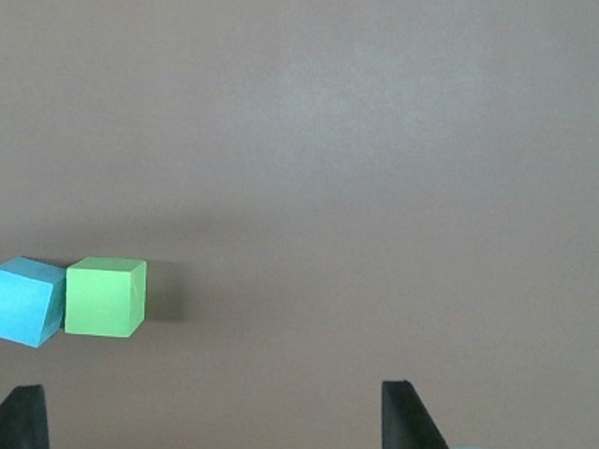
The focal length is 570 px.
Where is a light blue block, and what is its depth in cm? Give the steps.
Position in the image: (22, 303)
Edges: (14, 342), (35, 261)
Size in pixels = √((35 − 14)² + (342 − 261)²) = 84 px
Actual size ≈ 7.7 cm
Depth = focal length × actual size ÷ size in pixels = 570 × 7.7 ÷ 84 = 52.2 cm
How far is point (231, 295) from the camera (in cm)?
57.4
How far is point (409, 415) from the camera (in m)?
0.128
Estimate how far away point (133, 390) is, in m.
0.579
